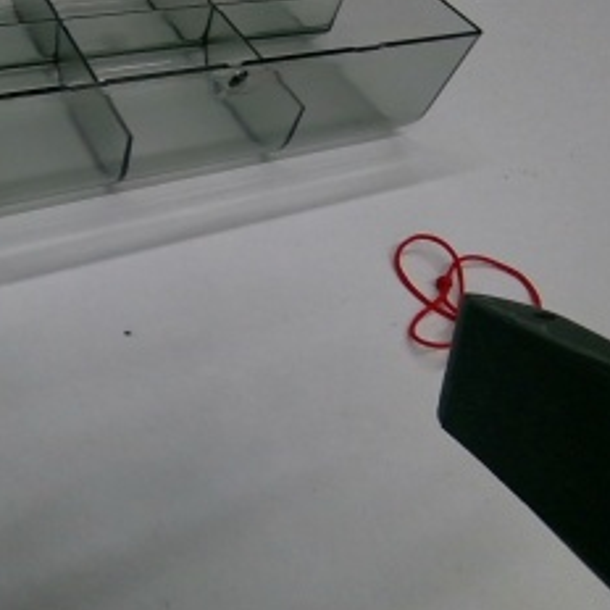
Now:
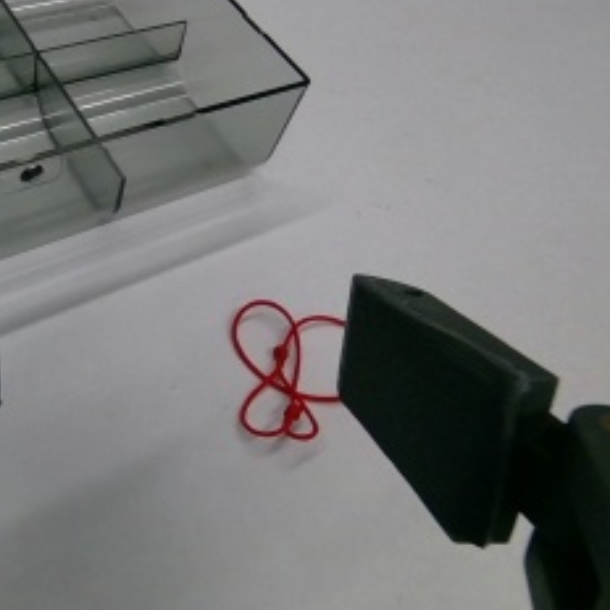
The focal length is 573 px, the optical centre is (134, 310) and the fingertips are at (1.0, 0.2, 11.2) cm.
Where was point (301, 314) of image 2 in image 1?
[462, 251]
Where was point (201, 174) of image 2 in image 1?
[352, 128]
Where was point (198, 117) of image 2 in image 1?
[382, 50]
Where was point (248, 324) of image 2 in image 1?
[409, 257]
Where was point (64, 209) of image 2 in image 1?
[228, 145]
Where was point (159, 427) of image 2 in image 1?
[332, 334]
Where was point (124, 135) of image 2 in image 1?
[316, 57]
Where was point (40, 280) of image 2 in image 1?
[212, 200]
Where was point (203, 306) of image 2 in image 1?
[367, 236]
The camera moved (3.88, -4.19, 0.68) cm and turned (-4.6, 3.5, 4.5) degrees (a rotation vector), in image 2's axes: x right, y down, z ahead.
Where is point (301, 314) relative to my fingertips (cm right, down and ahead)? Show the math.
In image 1: (462, 251)
Lens distortion: small
Corrected for the turn = (462, 251) rotated by (4.6, -3.5, -4.5) degrees = (414, 183)
Shift in y = 183 − 314 = -131 px
Pixels from centre = 183 − 310 = -127 px
Depth = (focal length × move down − pixels from centre × move ahead) / shift = (573 × (-4.19) − (-127) × 0.68) / (-131) = (-2400.87 − (-86.36)) / (-131) = -2314.51 / (-131) = 17.7 cm
Right of the camera = (x − centre x) × depth / focal length = (301 − 134) × 17.7 / 573 = 5.2 cm
Down from the camera = (y − centre y) × depth / focal length = (314 − 310) × 17.7 / 573 = 0.1 cm
Offset = (right, down, depth) − fingertips = (5.2, 0.1, 17.7) − (1.0, 0.2, 11.2) = (4.2, -0.1, 6.5) cm
If I closed now, would that point be between the fingertips? no
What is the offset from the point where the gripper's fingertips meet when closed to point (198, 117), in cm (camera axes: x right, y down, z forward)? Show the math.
In image 1: (382, 50)
Lens distortion: small
Corrected for the turn = (382, 50) rotated by (4.6, -3.5, -4.5) degrees = (328, -19)
Shift in y = -19 − 117 = -136 px
Pixels from centre = -19 − 310 = -329 px
Depth = (focal length × move down − pixels from centre × move ahead) / shift = (573 × (-4.19) − (-329) × 0.68) / (-136) = (-2400.87 − (-223.72)) / (-136) = -2177.15 / (-136) = 16.0 cm
Right of the camera = (x − centre x) × depth / focal length = (198 − 134) × 16.0 / 573 = 1.8 cm
Down from the camera = (y − centre y) × depth / focal length = (117 − 310) × 16.0 / 573 = -5.4 cm
Offset = (right, down, depth) − fingertips = (1.8, -5.4, 16.0) − (1.0, 0.2, 11.2) = (0.8, -5.6, 4.8) cm
If I closed now, would that point be between the fingertips? no
